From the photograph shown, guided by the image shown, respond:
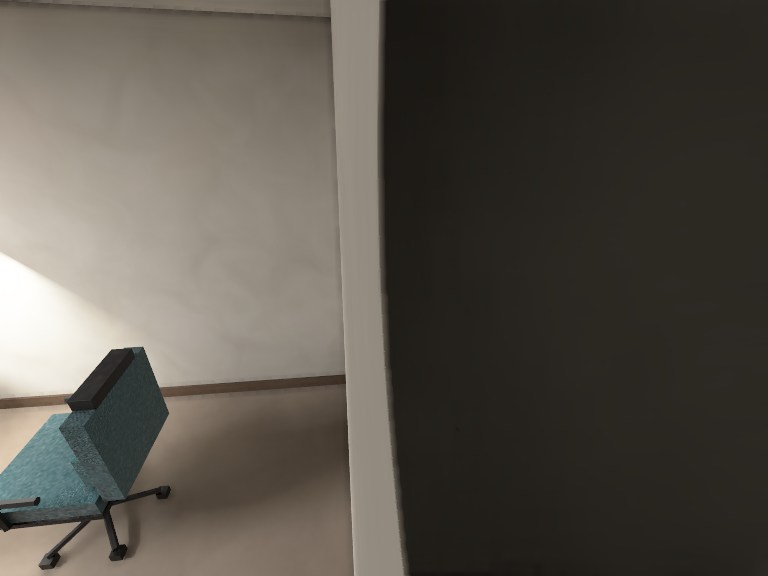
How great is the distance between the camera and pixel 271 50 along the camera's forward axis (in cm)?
198.2

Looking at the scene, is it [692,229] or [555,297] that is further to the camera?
[555,297]

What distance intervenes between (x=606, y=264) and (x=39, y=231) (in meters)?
3.19

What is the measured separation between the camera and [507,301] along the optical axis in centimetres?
17.7

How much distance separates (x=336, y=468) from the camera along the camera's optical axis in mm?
2509

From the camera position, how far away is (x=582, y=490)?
126 mm

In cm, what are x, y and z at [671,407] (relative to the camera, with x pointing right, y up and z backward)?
(7.3, -3.0, -9.0)

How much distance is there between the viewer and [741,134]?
0.07 m

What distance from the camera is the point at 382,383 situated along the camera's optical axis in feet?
0.07

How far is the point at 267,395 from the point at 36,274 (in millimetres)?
1839

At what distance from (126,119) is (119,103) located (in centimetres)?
8.3

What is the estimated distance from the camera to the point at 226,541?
209.0 cm

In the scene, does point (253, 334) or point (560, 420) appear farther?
point (253, 334)

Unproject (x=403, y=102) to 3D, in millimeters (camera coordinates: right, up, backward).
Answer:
(23, 221, -421)

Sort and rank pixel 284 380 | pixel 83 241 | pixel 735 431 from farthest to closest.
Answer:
pixel 284 380, pixel 83 241, pixel 735 431

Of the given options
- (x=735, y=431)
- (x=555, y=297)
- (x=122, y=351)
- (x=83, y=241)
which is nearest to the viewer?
(x=735, y=431)

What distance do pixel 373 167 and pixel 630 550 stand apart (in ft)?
0.46

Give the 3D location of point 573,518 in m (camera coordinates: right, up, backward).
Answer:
(0.071, -0.086, -0.132)

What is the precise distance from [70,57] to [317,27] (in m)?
1.33

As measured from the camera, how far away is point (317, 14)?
1.88 meters

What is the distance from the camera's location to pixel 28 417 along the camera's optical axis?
2.83 m

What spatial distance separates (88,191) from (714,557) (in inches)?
116.22

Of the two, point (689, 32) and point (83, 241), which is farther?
point (83, 241)
